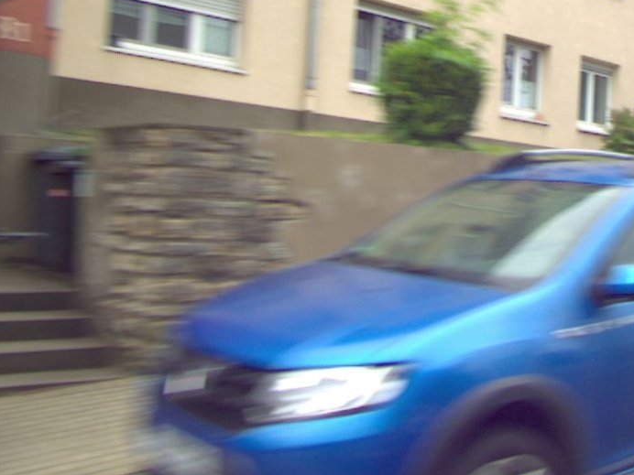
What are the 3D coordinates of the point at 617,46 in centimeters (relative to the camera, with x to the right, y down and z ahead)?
(594, -366, 1723)

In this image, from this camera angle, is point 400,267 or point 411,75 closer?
point 400,267

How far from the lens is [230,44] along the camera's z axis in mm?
12896

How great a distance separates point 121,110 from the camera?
38.6ft

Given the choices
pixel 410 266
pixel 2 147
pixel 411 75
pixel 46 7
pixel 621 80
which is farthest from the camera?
pixel 621 80

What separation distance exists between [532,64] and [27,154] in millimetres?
10784

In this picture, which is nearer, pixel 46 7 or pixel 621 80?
pixel 46 7

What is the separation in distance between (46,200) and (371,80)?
3.04 metres

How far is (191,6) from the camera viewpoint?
40.8 ft

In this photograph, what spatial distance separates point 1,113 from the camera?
31.3 ft

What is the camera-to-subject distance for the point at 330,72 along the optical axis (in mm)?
13417

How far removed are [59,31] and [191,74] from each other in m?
1.72

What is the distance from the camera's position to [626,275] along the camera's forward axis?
14.3ft

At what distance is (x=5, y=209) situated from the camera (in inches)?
349

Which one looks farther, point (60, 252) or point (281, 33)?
point (281, 33)

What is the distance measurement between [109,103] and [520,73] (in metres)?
8.73

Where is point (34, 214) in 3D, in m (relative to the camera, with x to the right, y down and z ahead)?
(-2.48, -0.22, 8.79)

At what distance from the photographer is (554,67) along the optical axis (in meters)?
16.2

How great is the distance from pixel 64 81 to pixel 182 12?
224 cm

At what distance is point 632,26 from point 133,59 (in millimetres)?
10516

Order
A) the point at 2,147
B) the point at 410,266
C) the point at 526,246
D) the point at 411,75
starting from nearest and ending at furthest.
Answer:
1. the point at 410,266
2. the point at 526,246
3. the point at 411,75
4. the point at 2,147

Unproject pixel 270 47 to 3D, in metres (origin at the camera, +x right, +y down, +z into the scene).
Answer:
(-0.61, -2.57, 12.89)

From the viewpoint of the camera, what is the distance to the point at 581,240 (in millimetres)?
3549
